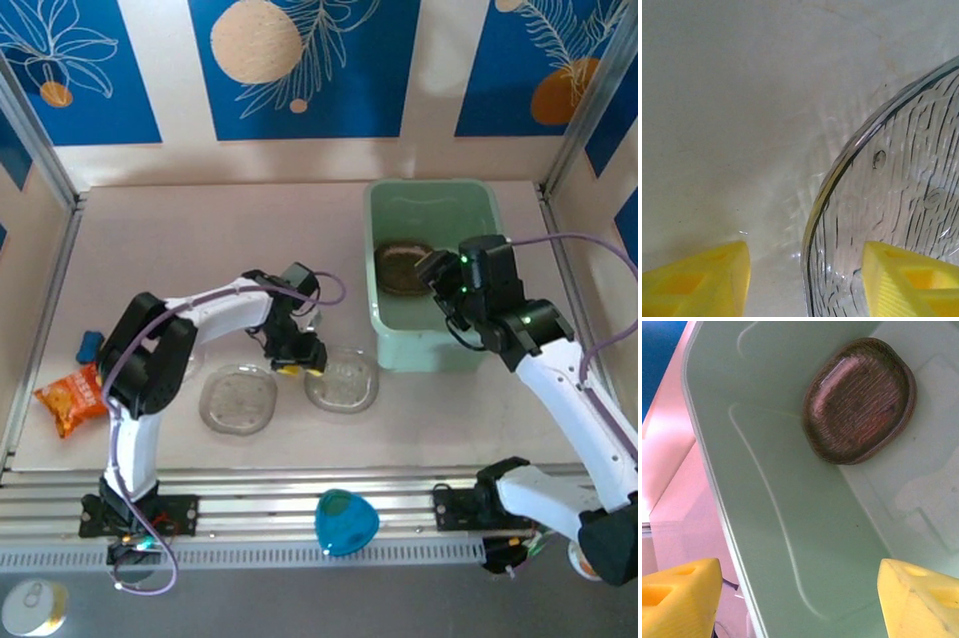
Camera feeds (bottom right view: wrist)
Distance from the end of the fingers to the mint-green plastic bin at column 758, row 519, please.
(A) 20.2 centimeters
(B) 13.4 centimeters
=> B
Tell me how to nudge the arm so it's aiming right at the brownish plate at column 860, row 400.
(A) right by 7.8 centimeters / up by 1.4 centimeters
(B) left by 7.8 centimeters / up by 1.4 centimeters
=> A
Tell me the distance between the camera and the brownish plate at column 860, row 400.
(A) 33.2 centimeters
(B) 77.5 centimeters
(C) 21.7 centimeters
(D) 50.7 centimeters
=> A
